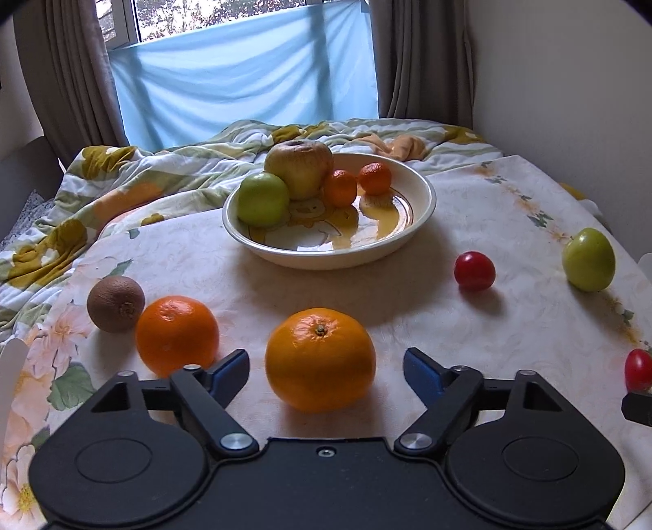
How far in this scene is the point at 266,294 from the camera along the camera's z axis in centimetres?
23.0

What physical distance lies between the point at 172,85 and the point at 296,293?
1513 mm

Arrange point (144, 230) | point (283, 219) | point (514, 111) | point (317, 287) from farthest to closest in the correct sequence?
1. point (514, 111)
2. point (144, 230)
3. point (283, 219)
4. point (317, 287)

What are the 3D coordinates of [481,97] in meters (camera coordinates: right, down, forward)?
(0.671, -0.815, 1.008)

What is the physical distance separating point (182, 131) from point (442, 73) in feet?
4.253

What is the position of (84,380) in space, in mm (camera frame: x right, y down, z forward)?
(-197, 77, 180)

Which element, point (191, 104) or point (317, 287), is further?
point (191, 104)

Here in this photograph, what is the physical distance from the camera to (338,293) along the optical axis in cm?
22.4

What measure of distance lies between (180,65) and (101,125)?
1.561 ft

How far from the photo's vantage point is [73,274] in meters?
0.279

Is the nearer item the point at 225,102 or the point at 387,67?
the point at 387,67

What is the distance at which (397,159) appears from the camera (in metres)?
0.800

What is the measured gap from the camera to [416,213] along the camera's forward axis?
0.267 meters

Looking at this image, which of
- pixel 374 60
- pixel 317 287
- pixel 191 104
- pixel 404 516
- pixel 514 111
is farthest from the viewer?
pixel 191 104

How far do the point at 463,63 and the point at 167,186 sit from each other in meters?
1.287

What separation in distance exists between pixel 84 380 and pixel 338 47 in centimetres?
154.6

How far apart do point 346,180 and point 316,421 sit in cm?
21.5

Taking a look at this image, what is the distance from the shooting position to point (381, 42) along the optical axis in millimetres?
998

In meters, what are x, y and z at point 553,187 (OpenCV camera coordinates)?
(0.303, -0.130, 0.305)

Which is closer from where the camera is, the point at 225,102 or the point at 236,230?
the point at 236,230

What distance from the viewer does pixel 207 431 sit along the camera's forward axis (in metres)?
0.064

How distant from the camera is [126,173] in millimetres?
764

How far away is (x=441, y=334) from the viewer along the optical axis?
18.9cm
